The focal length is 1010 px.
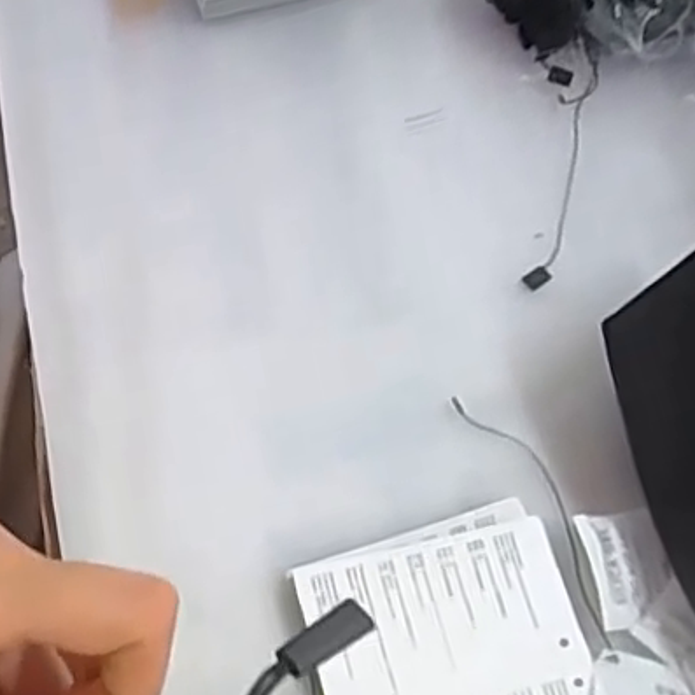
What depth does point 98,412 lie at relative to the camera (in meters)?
0.400

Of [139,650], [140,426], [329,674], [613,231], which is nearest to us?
[139,650]

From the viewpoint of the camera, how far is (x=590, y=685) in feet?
1.158

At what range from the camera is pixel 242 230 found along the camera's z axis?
444mm

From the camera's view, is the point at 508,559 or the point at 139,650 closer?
the point at 139,650

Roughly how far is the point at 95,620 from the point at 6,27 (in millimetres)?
352

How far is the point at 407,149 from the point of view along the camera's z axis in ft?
1.482

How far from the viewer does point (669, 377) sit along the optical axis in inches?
14.94

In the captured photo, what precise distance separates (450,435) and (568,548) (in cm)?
5.8

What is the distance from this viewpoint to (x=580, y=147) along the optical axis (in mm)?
462

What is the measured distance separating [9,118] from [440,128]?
19.7cm

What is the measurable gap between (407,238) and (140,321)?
118mm

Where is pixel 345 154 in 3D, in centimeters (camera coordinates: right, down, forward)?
(-0.2, -8.5, 44.9)

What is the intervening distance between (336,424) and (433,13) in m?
0.208

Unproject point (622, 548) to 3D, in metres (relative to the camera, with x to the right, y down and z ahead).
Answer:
(0.094, 0.070, 0.374)

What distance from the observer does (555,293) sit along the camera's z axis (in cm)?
42.9

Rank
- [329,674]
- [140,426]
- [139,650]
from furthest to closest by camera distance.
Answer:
[140,426]
[329,674]
[139,650]

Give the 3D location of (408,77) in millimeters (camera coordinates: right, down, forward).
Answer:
(26, -122, 467)

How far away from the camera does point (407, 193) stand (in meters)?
0.442

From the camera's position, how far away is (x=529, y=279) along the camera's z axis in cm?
42.9

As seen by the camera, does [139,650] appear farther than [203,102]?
No

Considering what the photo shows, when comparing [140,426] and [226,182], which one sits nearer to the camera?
[140,426]

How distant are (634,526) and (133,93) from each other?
0.286 meters
